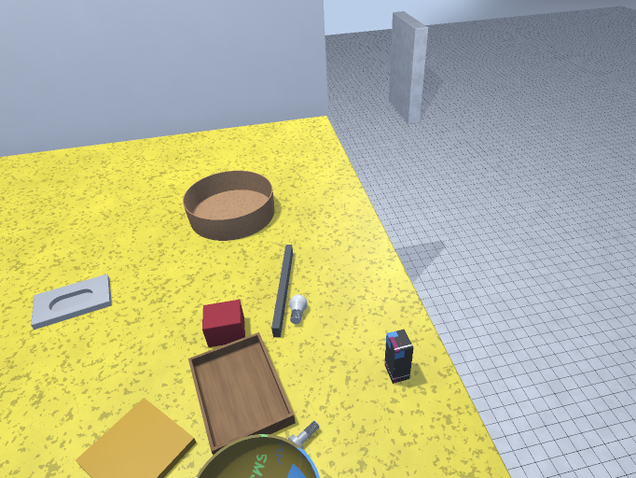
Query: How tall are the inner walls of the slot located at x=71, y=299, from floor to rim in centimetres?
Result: 0.6
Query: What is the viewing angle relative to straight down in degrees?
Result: 51
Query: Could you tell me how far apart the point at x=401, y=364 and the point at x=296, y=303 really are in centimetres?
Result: 13.8
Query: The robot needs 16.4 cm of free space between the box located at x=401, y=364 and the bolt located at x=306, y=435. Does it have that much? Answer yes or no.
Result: No
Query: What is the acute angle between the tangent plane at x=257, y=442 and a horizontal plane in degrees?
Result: 80
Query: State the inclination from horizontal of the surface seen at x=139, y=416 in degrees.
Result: 0
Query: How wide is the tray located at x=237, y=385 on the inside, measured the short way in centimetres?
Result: 6.9
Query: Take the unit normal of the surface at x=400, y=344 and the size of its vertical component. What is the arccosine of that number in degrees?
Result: 1
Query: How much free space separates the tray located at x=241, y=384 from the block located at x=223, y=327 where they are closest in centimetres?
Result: 0.7
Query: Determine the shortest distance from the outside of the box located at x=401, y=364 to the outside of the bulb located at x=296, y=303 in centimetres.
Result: 10.1
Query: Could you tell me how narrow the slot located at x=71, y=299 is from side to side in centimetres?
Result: 2.5
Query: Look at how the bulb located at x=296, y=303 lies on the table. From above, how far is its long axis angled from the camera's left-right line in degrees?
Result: 84
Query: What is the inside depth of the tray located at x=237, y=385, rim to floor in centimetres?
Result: 1.2
